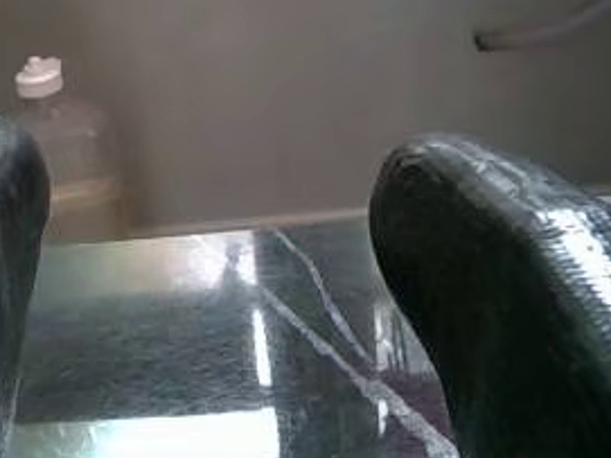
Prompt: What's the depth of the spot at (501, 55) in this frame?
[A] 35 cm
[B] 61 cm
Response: B

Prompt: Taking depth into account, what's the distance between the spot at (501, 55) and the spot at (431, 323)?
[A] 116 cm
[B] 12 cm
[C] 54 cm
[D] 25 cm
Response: C

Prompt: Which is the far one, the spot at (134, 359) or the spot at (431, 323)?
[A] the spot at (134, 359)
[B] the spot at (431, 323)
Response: A

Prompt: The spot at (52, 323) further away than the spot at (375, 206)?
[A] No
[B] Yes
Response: B

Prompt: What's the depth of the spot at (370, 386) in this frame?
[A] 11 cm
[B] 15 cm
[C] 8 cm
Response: B

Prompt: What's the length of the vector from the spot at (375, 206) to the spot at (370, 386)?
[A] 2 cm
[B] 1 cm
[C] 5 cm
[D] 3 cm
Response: C

